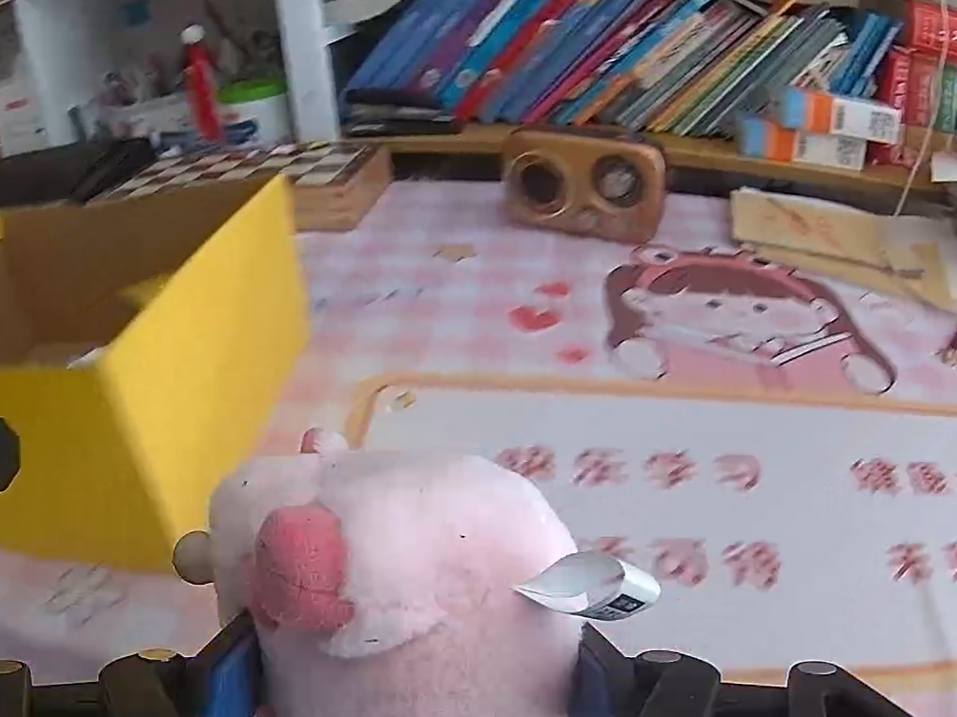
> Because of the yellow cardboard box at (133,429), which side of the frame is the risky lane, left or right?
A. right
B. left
B
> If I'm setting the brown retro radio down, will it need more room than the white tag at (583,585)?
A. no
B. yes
B
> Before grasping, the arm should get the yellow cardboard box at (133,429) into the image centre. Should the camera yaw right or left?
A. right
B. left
B
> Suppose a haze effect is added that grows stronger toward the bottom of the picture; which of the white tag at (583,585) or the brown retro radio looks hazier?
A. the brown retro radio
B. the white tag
B
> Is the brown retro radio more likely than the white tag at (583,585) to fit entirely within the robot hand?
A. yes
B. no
B
